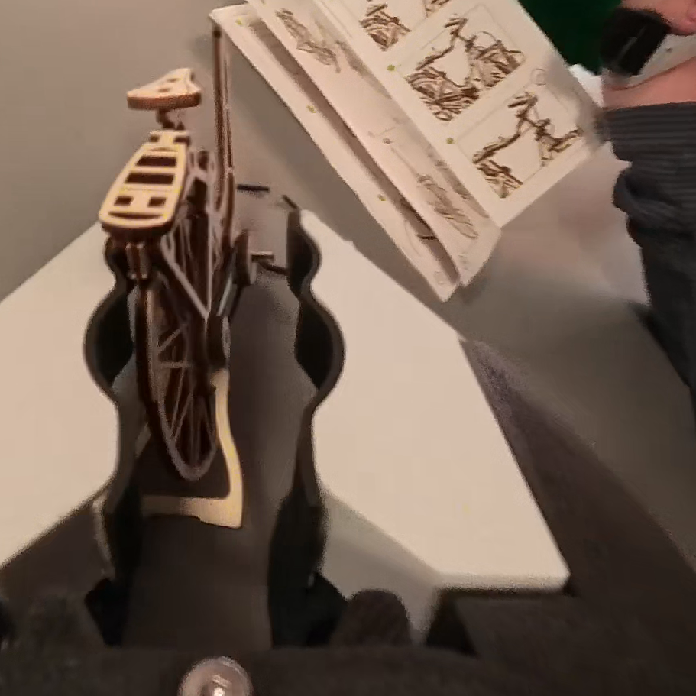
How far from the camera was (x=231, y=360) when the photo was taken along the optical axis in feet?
0.61

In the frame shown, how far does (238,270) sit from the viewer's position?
0.490 feet

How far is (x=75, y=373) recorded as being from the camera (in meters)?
0.08

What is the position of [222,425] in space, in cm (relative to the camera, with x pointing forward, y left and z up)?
(15.6, 3.4, -1.9)

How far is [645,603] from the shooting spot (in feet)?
0.24

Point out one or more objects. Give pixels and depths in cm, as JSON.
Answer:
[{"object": "wooden model", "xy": [179, 307], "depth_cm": 11.3}, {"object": "open instruction booklet", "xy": [432, 85], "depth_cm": 33.4}]

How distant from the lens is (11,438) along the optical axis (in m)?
0.07

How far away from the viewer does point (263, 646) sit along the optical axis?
15.8cm

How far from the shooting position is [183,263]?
11.2 centimetres

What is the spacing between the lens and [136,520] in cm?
14.3

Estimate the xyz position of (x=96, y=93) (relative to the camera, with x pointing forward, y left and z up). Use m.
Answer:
(0.187, 0.087, 0.087)
